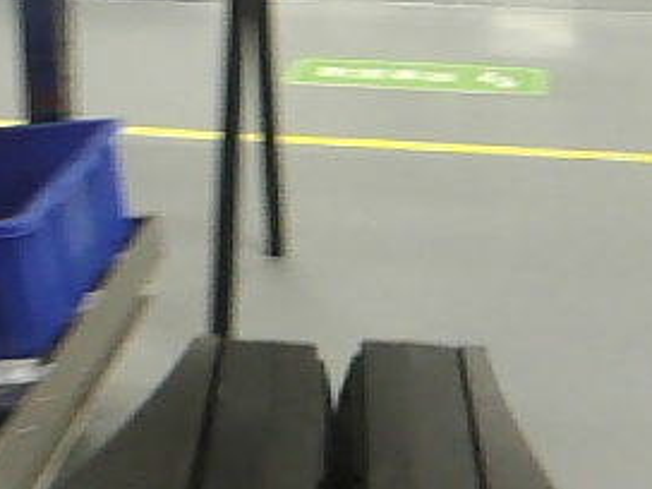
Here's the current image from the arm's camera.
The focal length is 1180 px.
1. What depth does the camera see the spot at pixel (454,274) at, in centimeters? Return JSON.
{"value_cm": 241}
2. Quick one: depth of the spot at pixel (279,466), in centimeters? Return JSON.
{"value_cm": 10}
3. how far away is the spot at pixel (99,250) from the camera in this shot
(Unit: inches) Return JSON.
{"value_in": 53}
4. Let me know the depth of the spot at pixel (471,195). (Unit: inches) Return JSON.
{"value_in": 112}
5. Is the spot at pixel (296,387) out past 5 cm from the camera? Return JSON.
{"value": true}
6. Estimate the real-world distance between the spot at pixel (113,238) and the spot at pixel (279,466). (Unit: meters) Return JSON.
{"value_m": 1.33}
